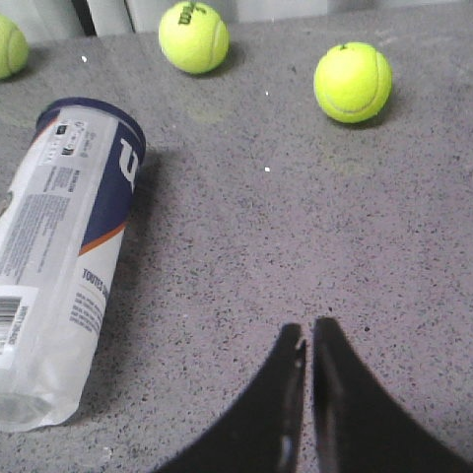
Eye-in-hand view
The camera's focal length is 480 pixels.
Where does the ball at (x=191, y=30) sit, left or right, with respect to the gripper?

left

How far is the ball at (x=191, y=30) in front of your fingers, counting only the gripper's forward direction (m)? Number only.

0.403

